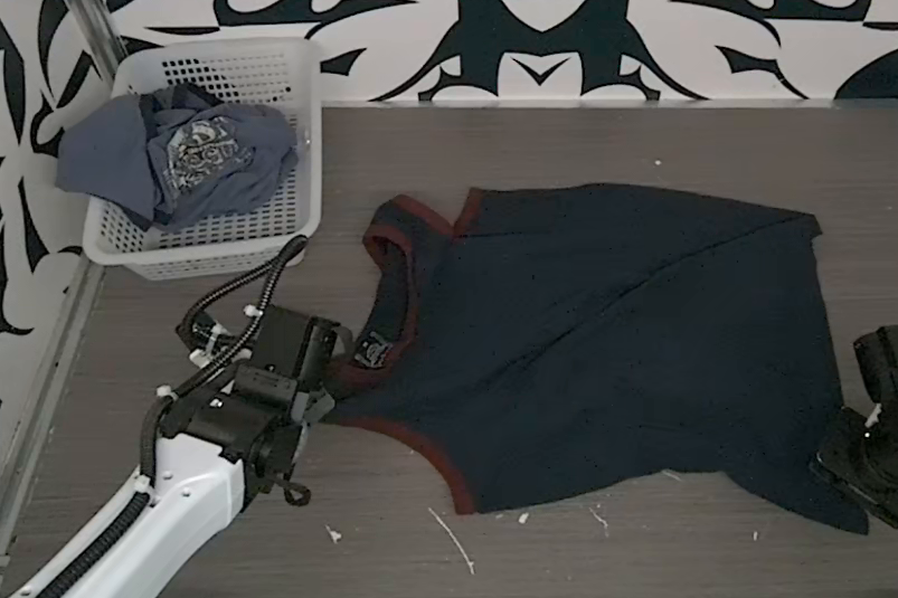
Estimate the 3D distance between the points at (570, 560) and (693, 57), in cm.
71.1
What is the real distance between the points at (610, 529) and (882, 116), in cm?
75.5
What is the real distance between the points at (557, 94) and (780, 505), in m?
0.652
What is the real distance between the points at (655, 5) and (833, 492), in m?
0.651
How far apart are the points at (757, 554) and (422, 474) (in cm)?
35.0
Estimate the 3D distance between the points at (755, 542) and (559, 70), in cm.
67.7
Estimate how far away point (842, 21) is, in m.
1.173
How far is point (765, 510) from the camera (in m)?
0.876
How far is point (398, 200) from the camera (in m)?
1.052
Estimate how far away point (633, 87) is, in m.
1.265
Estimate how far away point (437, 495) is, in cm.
87.9
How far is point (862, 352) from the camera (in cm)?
75.8
